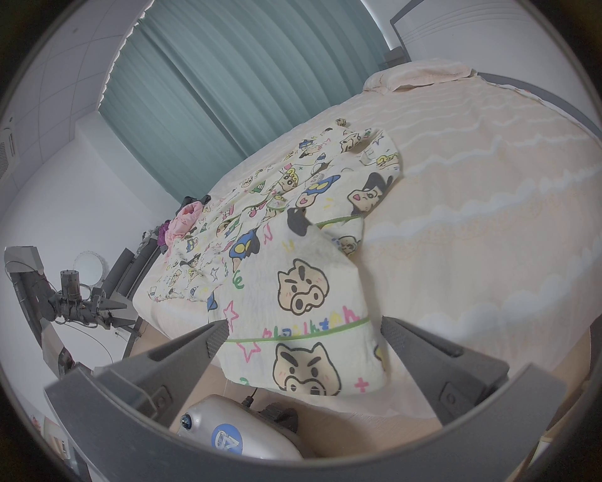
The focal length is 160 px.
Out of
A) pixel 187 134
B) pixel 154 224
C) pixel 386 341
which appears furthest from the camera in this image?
pixel 154 224

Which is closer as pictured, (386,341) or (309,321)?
(386,341)

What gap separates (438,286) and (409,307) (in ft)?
0.072

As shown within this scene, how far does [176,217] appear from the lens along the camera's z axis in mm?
745

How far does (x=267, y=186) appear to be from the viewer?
1.117 ft

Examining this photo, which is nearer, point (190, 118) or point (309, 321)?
point (309, 321)

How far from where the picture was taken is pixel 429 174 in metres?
0.129

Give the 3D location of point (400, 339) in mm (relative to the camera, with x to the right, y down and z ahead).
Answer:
(50, 49, 67)

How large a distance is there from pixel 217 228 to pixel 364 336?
36.2cm

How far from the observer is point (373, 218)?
13.7cm

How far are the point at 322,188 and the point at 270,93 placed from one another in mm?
1655

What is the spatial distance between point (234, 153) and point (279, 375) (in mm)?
2053

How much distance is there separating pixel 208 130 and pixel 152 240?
174.9cm

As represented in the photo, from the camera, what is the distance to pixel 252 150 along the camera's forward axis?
1.613m

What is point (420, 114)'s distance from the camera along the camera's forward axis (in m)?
0.227

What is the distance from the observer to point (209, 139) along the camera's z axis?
1.530 m

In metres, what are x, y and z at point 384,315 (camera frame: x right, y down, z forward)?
(0.050, 0.045, 0.086)

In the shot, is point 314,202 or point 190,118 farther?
point 190,118

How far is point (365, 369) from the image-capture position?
0.073 m

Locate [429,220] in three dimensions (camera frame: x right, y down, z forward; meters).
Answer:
(0.098, -0.016, 0.104)

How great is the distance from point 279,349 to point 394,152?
0.243 meters

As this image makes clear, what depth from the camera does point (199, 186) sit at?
207.0cm

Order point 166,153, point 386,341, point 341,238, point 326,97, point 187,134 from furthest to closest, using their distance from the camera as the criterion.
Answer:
point 166,153 → point 187,134 → point 326,97 → point 341,238 → point 386,341
